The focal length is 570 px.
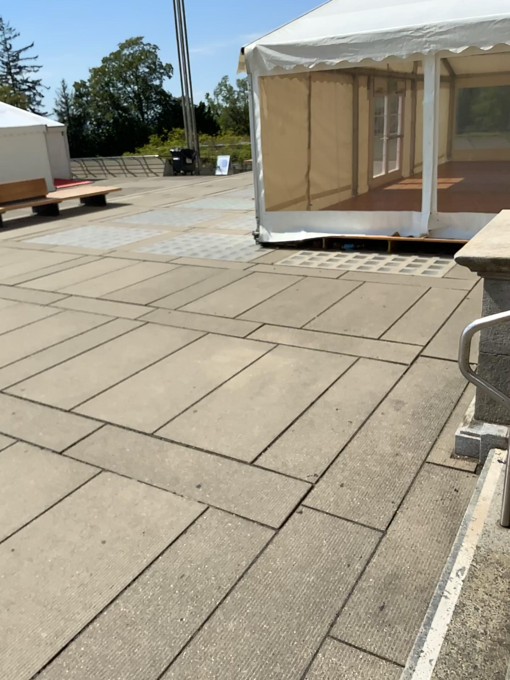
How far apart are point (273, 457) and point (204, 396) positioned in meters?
0.94

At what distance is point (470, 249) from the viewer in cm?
274

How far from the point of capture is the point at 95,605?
2.31 metres

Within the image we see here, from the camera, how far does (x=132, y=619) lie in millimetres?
2236

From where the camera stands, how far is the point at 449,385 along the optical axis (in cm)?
398

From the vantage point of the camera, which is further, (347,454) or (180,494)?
(347,454)

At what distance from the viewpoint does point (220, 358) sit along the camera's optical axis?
4.59 metres

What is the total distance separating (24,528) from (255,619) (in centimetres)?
129

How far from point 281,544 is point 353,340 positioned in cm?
249

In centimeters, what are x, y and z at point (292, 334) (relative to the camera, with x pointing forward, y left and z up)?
(498, -33, -2)

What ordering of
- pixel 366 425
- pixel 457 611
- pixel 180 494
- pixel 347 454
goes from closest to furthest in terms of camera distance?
pixel 457 611, pixel 180 494, pixel 347 454, pixel 366 425

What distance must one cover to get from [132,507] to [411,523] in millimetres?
1379

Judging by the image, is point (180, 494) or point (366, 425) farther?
point (366, 425)

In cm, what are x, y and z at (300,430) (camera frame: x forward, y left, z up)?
(351, -28, -60)

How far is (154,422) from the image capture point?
3.73 meters

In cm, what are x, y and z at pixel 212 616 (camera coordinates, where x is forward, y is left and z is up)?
(223, 16, -111)

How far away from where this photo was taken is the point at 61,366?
4715 mm

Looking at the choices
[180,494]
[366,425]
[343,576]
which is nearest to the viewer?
[343,576]

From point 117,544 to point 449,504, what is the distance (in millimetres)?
1597

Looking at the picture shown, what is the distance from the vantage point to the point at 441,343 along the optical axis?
4660mm

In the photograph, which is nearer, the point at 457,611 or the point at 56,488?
the point at 457,611

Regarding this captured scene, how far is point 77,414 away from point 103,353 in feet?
3.51

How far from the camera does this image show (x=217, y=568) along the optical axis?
8.09 ft
